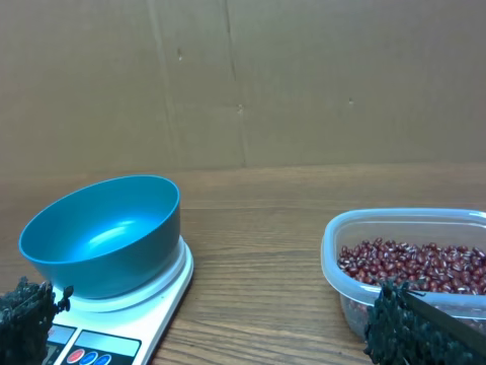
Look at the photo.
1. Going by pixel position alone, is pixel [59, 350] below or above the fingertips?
Pixel [59, 350] appears below the fingertips in the picture.
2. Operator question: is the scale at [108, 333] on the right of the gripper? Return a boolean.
False
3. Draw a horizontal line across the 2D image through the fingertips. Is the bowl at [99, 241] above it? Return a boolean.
True.
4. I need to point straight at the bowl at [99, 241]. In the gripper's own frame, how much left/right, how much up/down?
The sideways and vertical offset from the gripper's axis to the bowl at [99, 241] is 14.8 centimeters to the left and 16.8 centimeters down.
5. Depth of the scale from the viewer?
It's 30.4 centimeters away.
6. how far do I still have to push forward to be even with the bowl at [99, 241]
Estimated 26.8 centimeters.
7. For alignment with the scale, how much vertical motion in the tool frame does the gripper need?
18.4 centimeters down.
